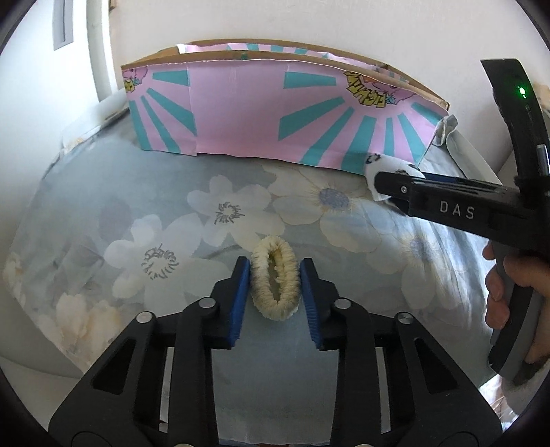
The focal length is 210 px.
Prompt: what depth is the sock at pixel (384, 170) at
No need to be exact.
Response: 7 in

Prompt: I need to know: is the floral cloth at pixel (154, 213) over 13 in from the camera? Yes or no?
Response: No

Prompt: For this image, determine the depth of the cream fuzzy hair scrunchie at pixel (274, 280). No need to be exact.
Response: 5 in

Prompt: Please report the distance between the lens and the box at pixel (275, 110). No need to be exact.
Response: 7 in

Prompt: depth from camera for point (269, 323)
No need to be exact.
Response: 5 in

Prompt: Estimate depth: point (250, 227). No need to be exact.
Response: 7 in

Prompt: What distance separates point (304, 156) from the camera? No need to be exact.
Response: 8 in

Prompt: need distance the floral cloth at pixel (154, 213) to the cream fuzzy hair scrunchie at pixel (274, 280)
No need to be exact.
Response: 5 in

